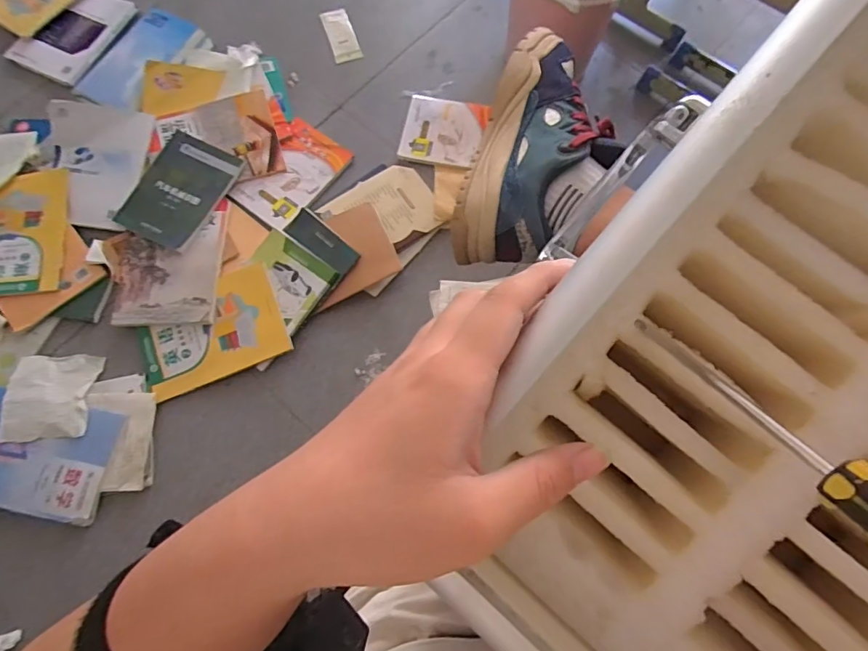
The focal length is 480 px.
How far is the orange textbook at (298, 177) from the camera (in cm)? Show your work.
Edge pixels: (326, 135), (258, 219)
Real span ≈ 24.3 cm
Span in pixels = √((326 − 258)² + (219 − 135)²) = 108 px
Distance from the camera = focal length × real span / span in pixels = 480 × 24.3 / 108 = 108.0 cm
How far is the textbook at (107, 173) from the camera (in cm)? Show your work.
Edge pixels: (102, 105), (102, 230)
Real span ≈ 27.3 cm
Span in pixels = 230 − 105 = 125 px
Distance from the camera = focal length × real span / span in pixels = 480 × 27.3 / 125 = 104.8 cm
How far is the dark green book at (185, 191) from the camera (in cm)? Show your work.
Edge pixels: (215, 146), (145, 239)
Real span ≈ 25.6 cm
Span in pixels = √((215 − 145)² + (239 − 146)²) = 116 px
Distance from the camera = focal length × real span / span in pixels = 480 × 25.6 / 116 = 105.9 cm
